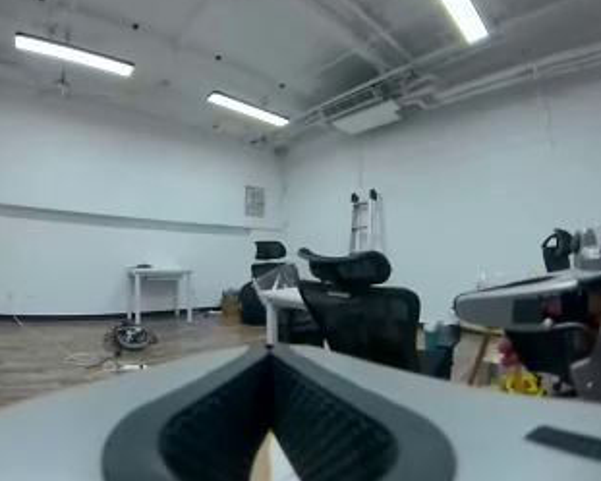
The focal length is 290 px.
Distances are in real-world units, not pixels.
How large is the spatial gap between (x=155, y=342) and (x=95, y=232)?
181.2 centimetres

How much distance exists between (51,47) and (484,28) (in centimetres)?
386.8

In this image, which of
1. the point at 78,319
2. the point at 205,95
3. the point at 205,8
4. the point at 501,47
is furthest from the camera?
the point at 205,95

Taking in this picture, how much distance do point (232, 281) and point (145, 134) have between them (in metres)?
2.84

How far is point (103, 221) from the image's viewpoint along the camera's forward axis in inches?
138.65

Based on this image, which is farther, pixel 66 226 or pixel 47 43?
pixel 66 226

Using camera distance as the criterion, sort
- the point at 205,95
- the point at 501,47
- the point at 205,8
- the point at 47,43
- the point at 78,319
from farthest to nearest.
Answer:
the point at 205,95, the point at 78,319, the point at 501,47, the point at 205,8, the point at 47,43

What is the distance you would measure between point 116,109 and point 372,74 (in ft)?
12.31

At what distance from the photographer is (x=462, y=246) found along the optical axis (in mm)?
3423

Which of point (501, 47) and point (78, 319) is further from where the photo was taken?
point (78, 319)

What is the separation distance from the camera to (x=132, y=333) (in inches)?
106.79

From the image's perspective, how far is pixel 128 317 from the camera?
375.8cm

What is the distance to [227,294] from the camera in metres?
4.82

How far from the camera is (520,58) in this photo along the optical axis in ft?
9.37

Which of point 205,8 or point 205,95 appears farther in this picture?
point 205,95

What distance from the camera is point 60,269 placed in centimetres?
313.1

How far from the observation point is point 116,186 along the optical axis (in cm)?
360.0

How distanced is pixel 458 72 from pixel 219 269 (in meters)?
4.70

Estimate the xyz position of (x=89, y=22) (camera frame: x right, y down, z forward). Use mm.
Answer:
(-2223, -2289, 2117)

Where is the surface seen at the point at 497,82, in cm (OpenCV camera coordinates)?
(225.7, -169.9, 268.6)

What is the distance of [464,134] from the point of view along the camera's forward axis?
3378 millimetres

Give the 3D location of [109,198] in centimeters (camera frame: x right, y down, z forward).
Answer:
(-265.1, -54.3, 352.9)

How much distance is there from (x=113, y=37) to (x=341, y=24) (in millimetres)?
2576
